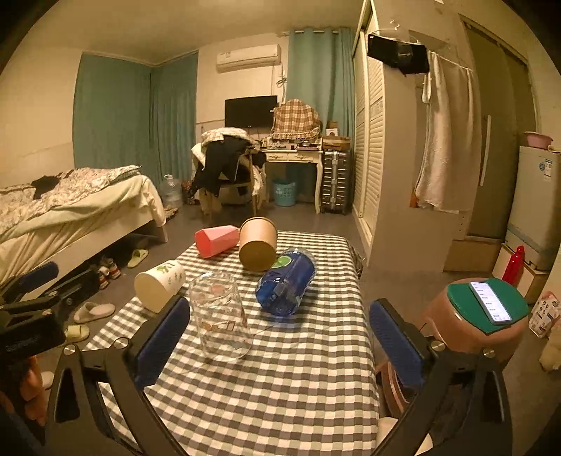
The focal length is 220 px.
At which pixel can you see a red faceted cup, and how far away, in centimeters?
(216, 240), 46.0 centimeters

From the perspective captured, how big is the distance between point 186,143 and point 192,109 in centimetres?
55.7

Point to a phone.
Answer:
(490,301)

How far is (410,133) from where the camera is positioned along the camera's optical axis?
0.981 meters

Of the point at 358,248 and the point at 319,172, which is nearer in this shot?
the point at 358,248

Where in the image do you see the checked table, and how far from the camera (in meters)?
[298,386], 0.197 meters

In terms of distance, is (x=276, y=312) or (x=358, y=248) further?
(x=358, y=248)

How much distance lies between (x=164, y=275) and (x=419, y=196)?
1.322 metres

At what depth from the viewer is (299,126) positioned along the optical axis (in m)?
2.396

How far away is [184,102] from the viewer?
274.0cm

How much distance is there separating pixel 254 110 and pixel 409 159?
7.248 ft

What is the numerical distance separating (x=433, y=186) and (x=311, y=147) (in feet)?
4.846

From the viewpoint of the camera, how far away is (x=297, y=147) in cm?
226.8

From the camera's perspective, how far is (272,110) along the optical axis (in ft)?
8.135

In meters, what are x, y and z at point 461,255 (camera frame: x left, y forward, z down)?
(-1.332, 1.173, 0.149)

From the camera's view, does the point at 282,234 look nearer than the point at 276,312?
No

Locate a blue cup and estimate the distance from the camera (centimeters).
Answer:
(286, 282), 29.0 centimeters

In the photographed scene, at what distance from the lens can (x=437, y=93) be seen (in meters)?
0.793

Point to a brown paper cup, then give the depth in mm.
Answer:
(258, 244), 403 mm

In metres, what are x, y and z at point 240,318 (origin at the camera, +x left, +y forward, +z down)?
(0.048, 0.242, 0.099)

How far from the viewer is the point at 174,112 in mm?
2843

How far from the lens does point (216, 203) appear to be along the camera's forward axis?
2119mm

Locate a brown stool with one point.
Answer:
[477, 323]
